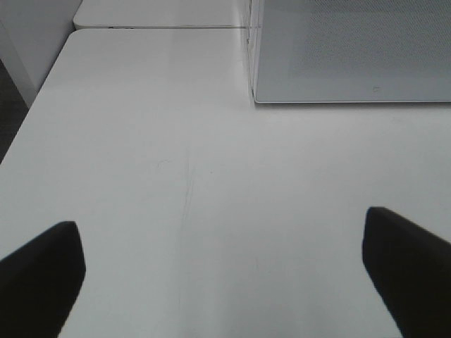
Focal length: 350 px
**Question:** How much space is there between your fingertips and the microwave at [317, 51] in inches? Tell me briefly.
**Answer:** 15.7in away.

